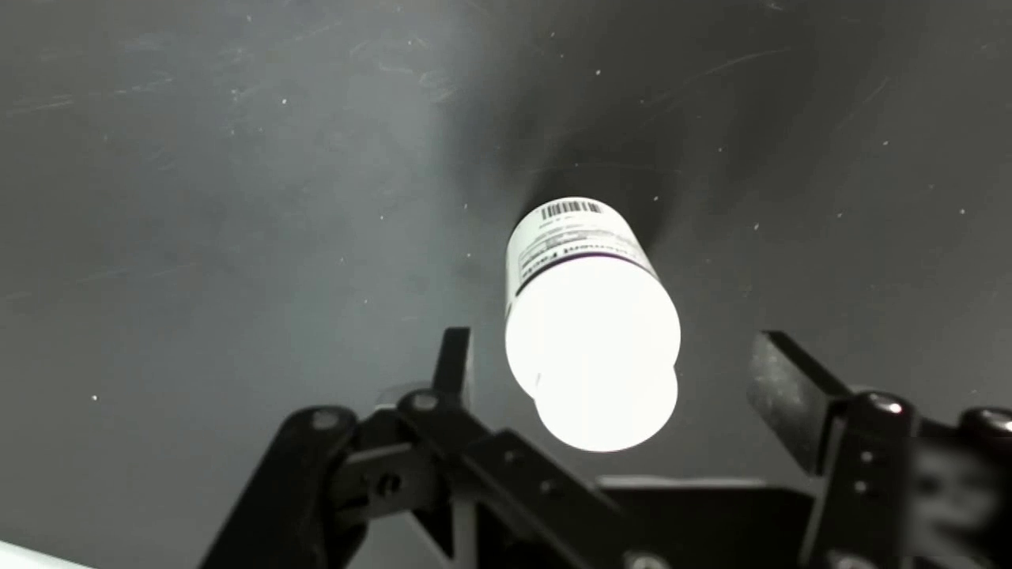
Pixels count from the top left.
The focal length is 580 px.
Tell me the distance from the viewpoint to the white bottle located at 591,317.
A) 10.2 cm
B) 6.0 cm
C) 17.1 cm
C) 17.1 cm
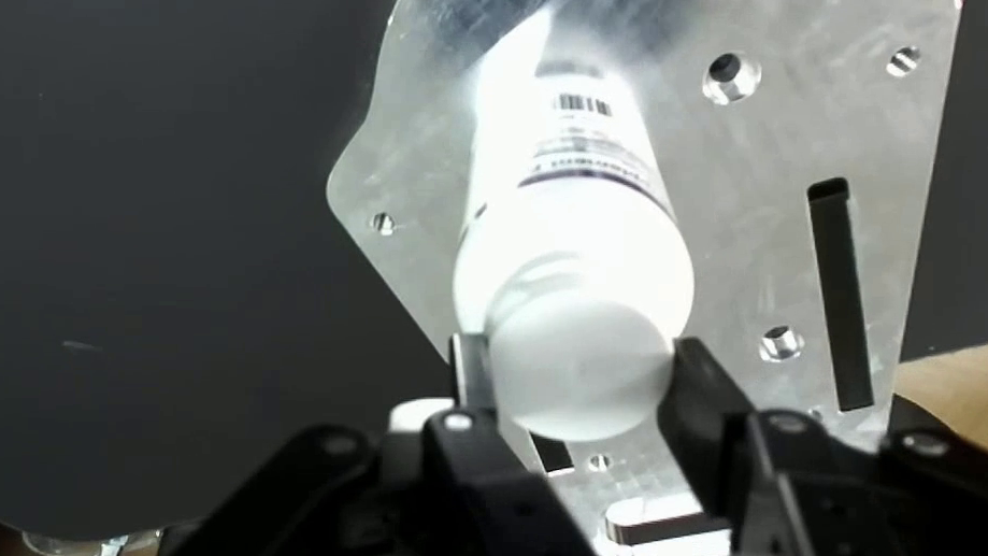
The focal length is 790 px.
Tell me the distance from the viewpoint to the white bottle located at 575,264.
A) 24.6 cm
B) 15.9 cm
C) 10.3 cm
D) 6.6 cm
B) 15.9 cm
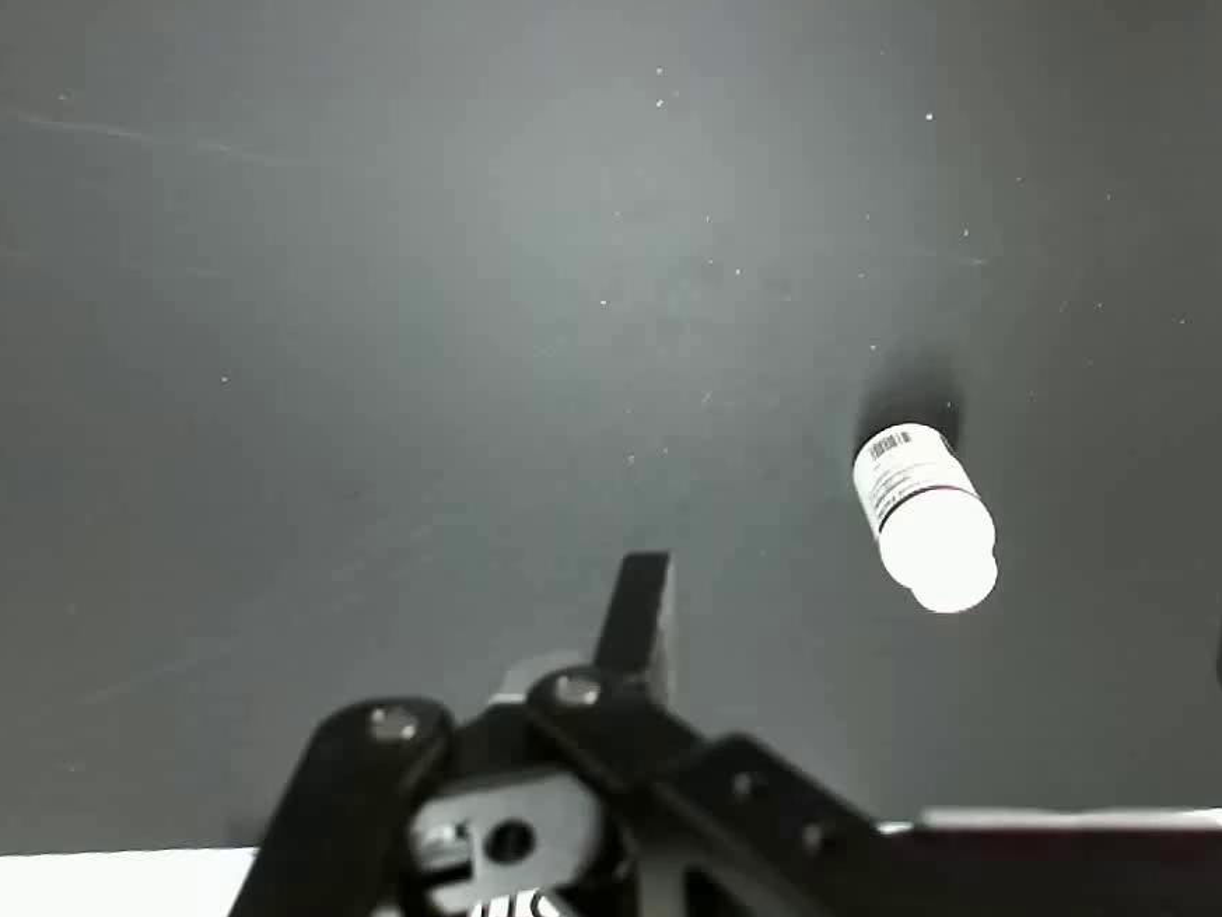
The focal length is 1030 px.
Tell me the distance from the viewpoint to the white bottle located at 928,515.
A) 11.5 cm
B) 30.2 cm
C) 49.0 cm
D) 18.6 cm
C) 49.0 cm
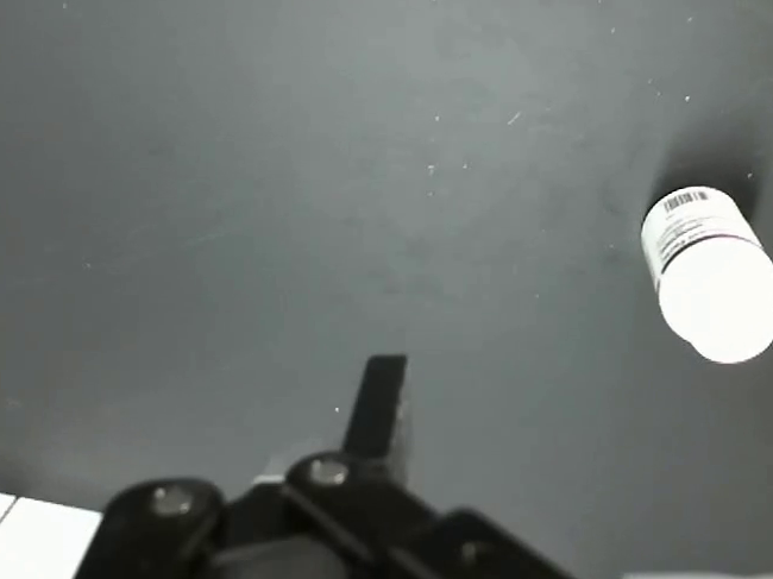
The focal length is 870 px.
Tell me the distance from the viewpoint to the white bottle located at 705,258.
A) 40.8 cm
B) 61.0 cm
A) 40.8 cm
